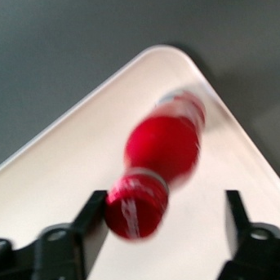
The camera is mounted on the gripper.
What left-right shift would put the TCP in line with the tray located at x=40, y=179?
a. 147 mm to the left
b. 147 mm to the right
a.
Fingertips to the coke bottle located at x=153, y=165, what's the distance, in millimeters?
20 mm
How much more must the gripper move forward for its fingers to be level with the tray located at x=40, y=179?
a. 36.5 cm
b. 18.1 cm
b.
